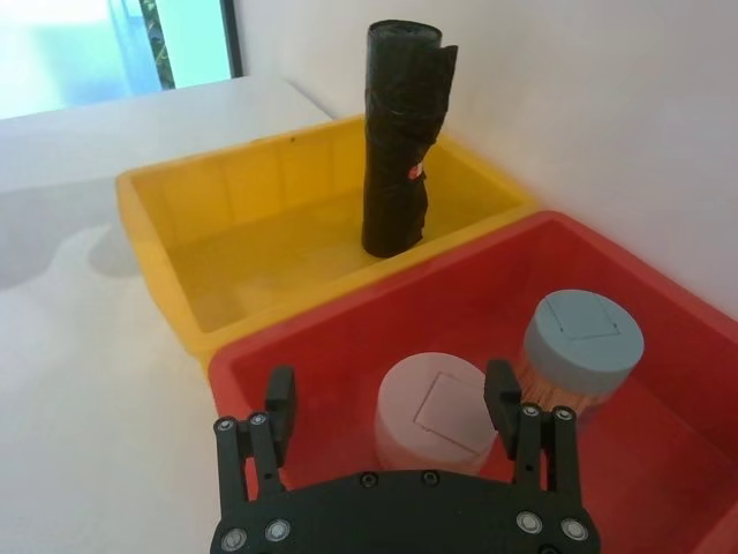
Q: The point at (277, 477) — depth? A rough figure will do.
A: About 13cm
Q: How far away from the viewer does the yellow bin near (173, 195) sit? A rough figure will do.
A: About 34cm
Q: How far is the pink cylinder near (432, 404) from me, looking through this camera? A rough figure will do.
A: About 17cm
Q: Judging from the image, how far is the yellow bin near (173, 195) from the straighter black roll near (404, 139)? A rough figure will do.
A: About 18cm
Q: Camera distance of the straighter black roll near (404, 139)? A rough figure will do.
A: About 29cm
Q: As seen in the photo, which lies farther from the camera: the point at (209, 206) or the point at (62, 38)?
A: The point at (62, 38)
Q: What is the depth separation between the point at (130, 395) and the point at (211, 231), the farther of the two? A rough figure will do.
A: About 10cm
